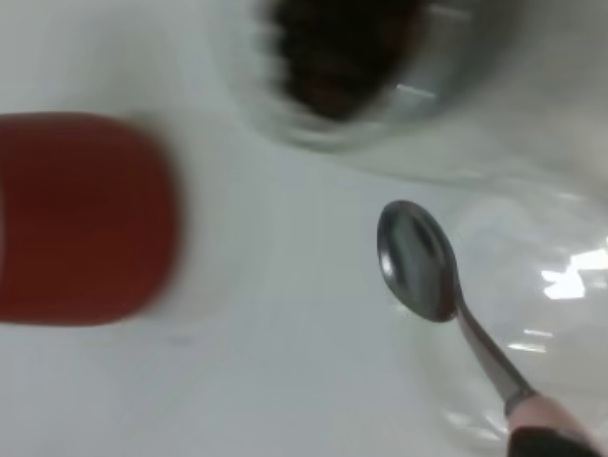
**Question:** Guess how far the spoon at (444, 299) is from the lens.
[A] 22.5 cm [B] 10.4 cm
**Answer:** A

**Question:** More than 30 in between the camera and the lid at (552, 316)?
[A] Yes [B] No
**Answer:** B

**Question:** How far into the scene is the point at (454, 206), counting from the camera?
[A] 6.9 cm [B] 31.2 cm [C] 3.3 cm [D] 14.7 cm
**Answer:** B

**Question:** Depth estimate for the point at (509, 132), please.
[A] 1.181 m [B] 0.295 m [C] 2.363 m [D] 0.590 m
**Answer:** B

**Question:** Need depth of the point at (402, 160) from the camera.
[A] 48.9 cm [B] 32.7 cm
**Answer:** B

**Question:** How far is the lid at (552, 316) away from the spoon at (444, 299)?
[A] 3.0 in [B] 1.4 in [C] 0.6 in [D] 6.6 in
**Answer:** A

